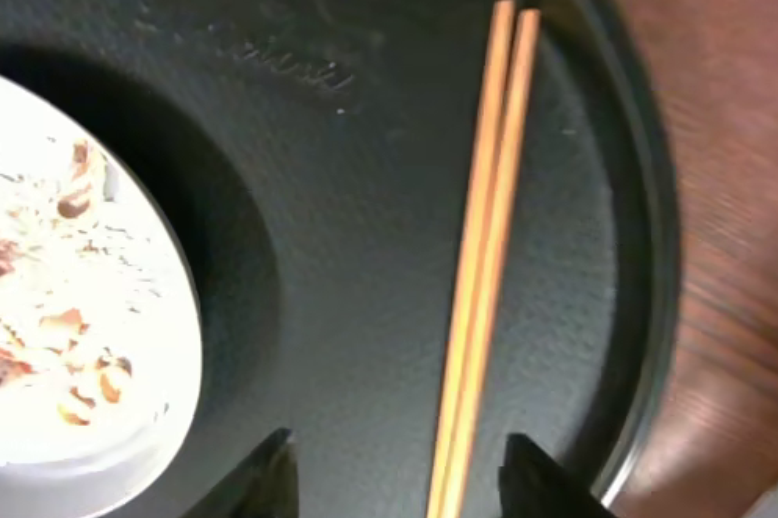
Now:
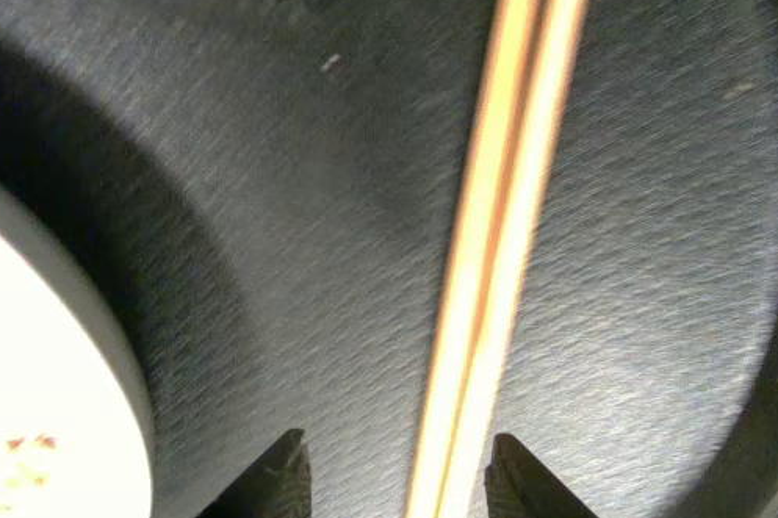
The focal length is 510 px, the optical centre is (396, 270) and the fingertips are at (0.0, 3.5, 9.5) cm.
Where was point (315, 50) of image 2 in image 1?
[331, 106]
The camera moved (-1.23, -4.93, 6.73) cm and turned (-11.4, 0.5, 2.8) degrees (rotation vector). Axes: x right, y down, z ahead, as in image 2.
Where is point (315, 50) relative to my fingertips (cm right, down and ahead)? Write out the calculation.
Match in image 1: (331, 106)
Lens distortion: small
Without the rotation = (331, 106) rotated by (11.4, -0.5, -2.8) degrees = (309, -12)
Disparity in y = -12 − 50 = -62 px
Pixels from centre = -12 − 270 = -282 px
Depth = (focal length × move down − pixels from centre × move ahead) ÷ disparity = (510 × (-4.93) − (-282) × 6.73) ÷ (-62) = (-2514.3 − (-1897.86)) ÷ (-62) = -616.44 ÷ (-62) = 9.9 cm
Right of the camera = (x − centre x) × depth ÷ focal length = (315 − 396) × 9.9 ÷ 510 = -1.6 cm
Down from the camera = (y − centre y) × depth ÷ focal length = (50 − 270) × 9.9 ÷ 510 = -4.3 cm
From the fingertips = (right, down, depth) − fingertips = (-1.6, -4.3, 9.9) − (0.0, 3.5, 9.5) = (-1.6, -7.8, 0.4) cm
If I closed now, would that point be between the fingertips? no
